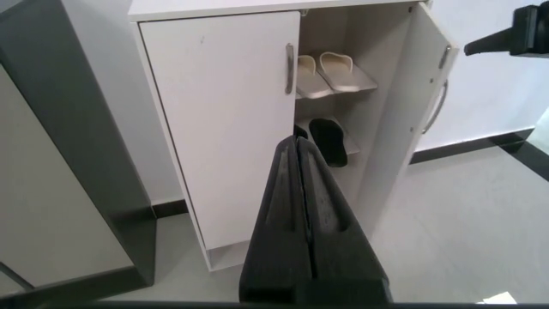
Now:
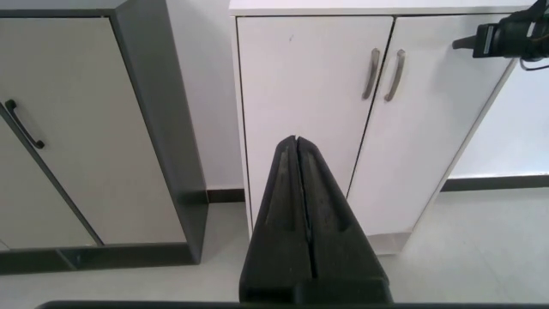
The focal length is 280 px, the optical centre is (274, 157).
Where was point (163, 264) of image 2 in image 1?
[112, 293]
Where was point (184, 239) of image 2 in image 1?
[129, 263]
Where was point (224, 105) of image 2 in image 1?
[153, 115]
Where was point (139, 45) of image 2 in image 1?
[33, 61]
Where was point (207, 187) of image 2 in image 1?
[151, 202]
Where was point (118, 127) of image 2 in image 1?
[25, 155]
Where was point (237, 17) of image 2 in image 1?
[139, 23]
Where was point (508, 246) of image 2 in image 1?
[441, 210]
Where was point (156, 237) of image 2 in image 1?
[98, 266]
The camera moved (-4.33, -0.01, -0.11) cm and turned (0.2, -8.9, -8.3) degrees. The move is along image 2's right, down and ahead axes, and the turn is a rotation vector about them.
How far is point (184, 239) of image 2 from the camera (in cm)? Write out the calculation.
Same point in image 1: (129, 263)
Lens distortion: small
Corrected for the turn = (129, 263) rotated by (-0.2, 8.9, 8.3) degrees = (168, 239)
Disparity in x = 168 - 184 = -16 px
Pixels from centre = 168 - 274 = -106 px
Depth = (focal length · move right - pixels from centre · move ahead) / disparity = (280 · (-4.33) - (-106) · (-0.11)) / (-16) = (-1212.4 - 11.66) / (-16) = -1224.06 / (-16) = 76.5 cm
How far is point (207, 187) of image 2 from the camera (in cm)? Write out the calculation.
Same point in image 1: (151, 202)
Lens distortion: small
Corrected for the turn = (151, 202) rotated by (-0.2, 8.9, 8.3) degrees = (195, 186)
Disparity in x = 195 - 207 = -12 px
Pixels from centre = 195 - 274 = -79 px
Depth = (focal length · move right - pixels from centre · move ahead) / disparity = (280 · (-4.33) - (-79) · (-0.11)) / (-12) = (-1212.4 - 8.69) / (-12) = -1221.09 / (-12) = 101.8 cm
